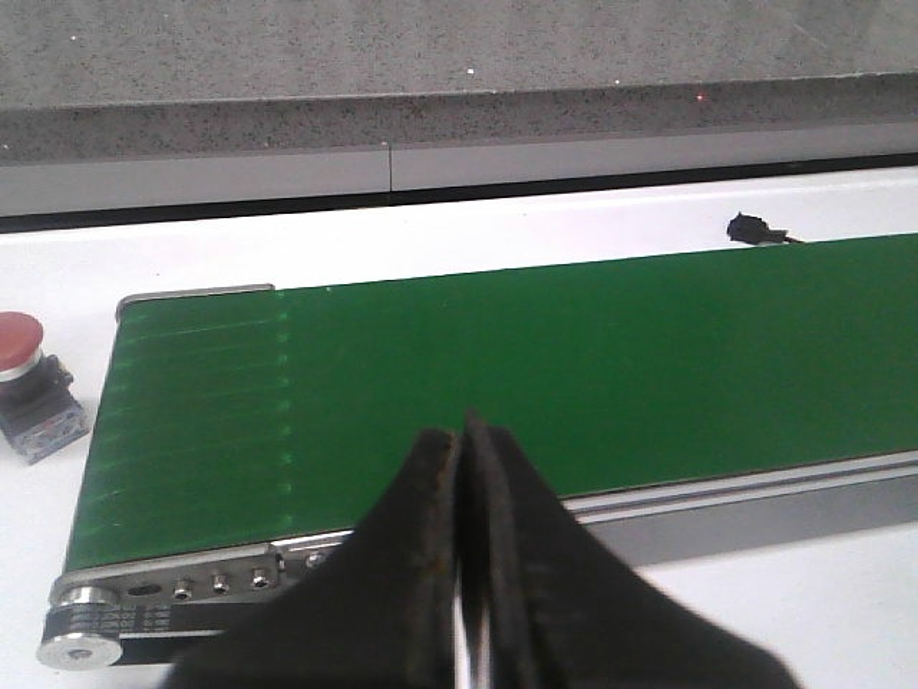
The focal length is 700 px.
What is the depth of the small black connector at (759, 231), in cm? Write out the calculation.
Physical size ≈ 5.5 cm
Endpoints: (729, 225), (799, 240)
Apparent size = √((799 − 729)² + (240 − 225)²) = 72 px
Depth = focal length × physical size ÷ apparent size = 700 × 5.5 ÷ 72 = 53.5 cm
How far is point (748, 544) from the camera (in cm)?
35.4
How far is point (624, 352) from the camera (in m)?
0.360
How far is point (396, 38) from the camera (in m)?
0.565
